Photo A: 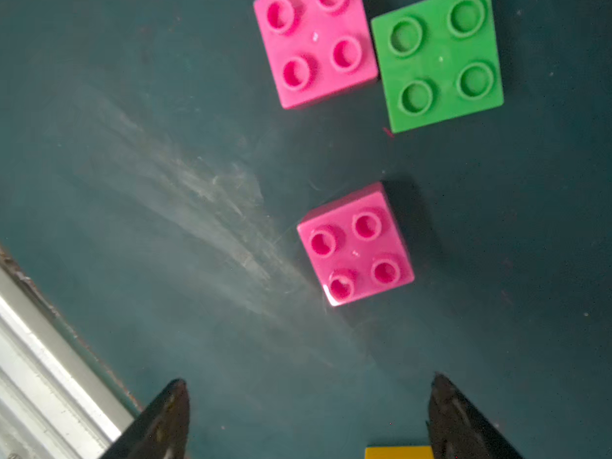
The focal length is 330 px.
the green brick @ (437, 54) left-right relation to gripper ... Right.
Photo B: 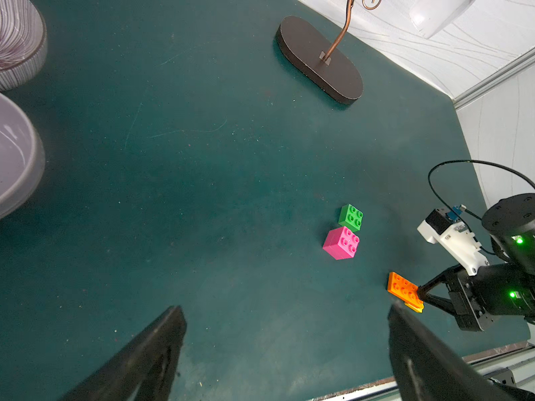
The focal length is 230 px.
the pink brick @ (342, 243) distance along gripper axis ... 7 inches.
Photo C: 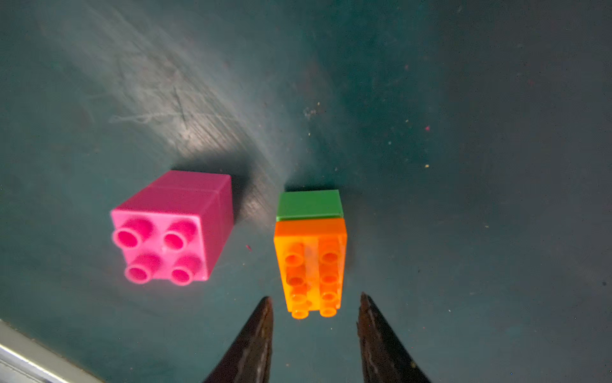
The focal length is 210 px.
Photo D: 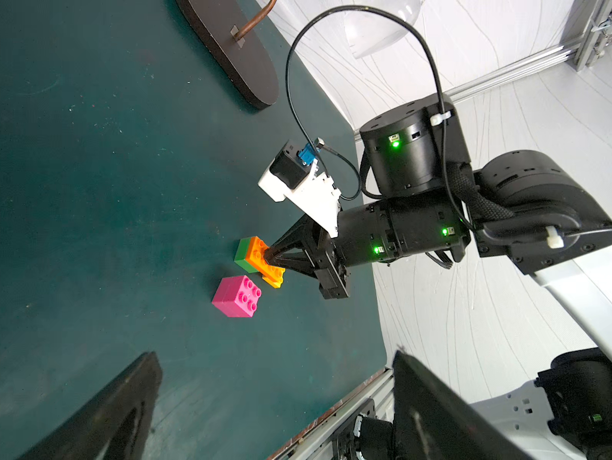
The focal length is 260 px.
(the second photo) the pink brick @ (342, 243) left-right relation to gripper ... Right.
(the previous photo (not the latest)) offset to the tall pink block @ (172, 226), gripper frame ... 2 inches left, 2 inches up, 0 inches forward.
